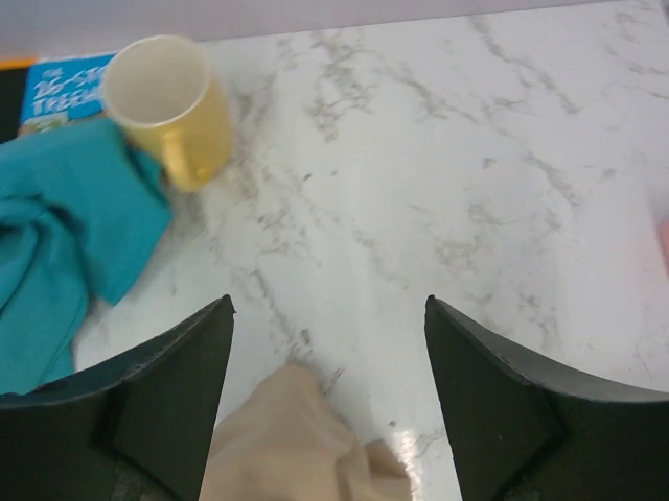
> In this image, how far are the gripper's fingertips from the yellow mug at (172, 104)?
Straight-line range from the fingertips to the yellow mug at (172, 104): 26.9 cm.
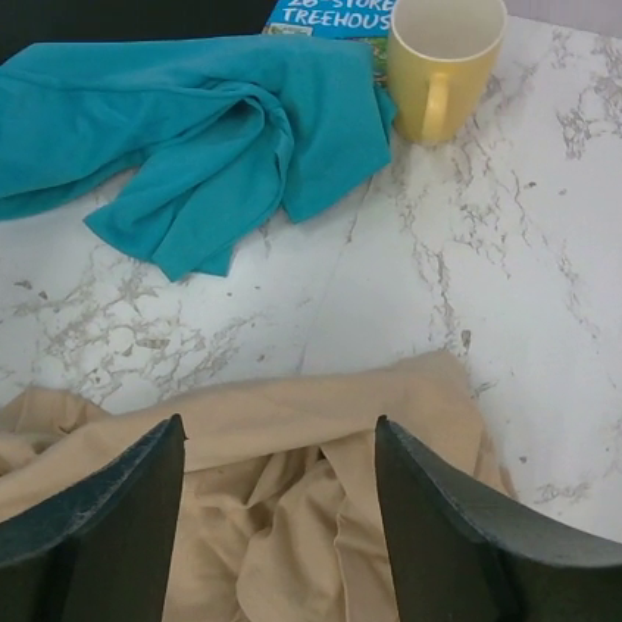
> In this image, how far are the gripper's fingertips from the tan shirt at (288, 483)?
Straight-line range from the fingertips to the tan shirt at (288, 483): 23.4 cm.
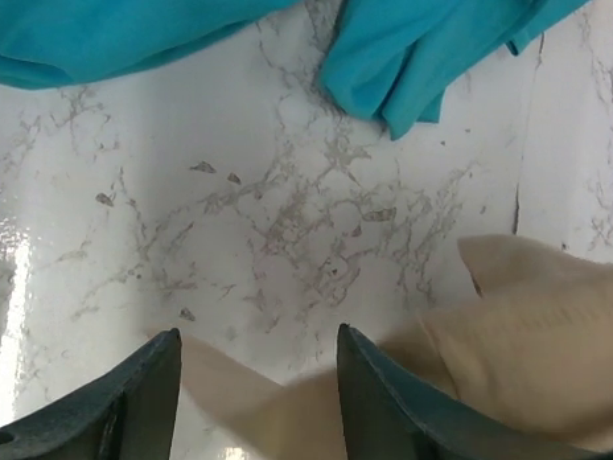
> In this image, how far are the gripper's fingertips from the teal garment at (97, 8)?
Straight-line range from the fingertips to the teal garment at (97, 8): 20.0 cm.
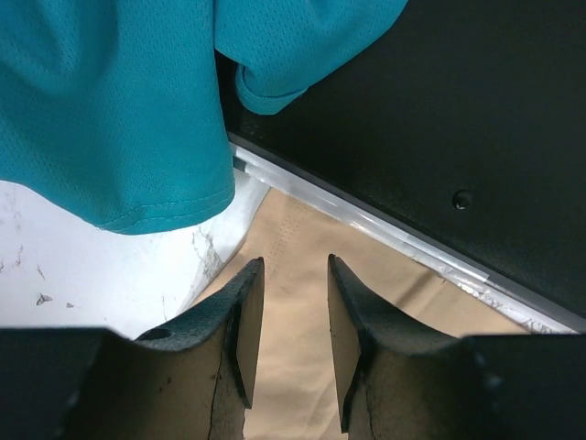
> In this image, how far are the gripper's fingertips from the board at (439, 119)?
Straight-line range from the fingertips to the board at (439, 119): 8.1 cm.
